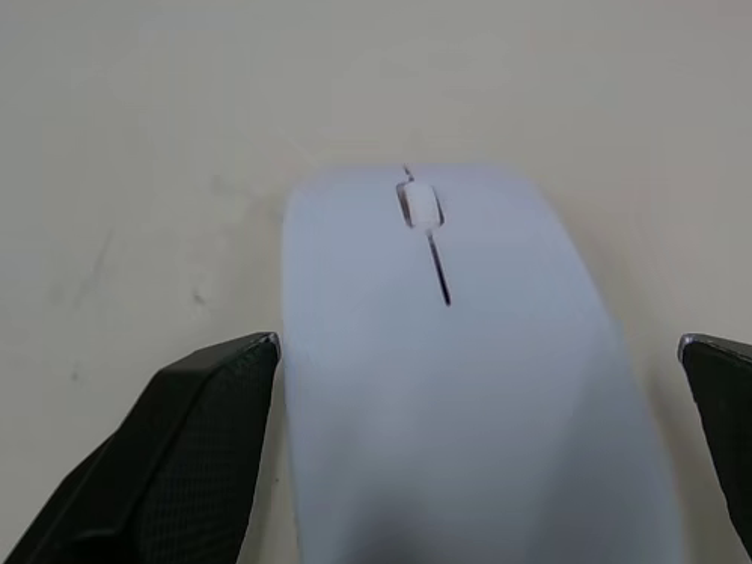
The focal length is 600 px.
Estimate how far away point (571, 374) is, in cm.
9.1
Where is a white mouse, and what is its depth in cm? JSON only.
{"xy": [486, 507], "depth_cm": 7.8}
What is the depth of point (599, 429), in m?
0.086
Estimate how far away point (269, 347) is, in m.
0.101
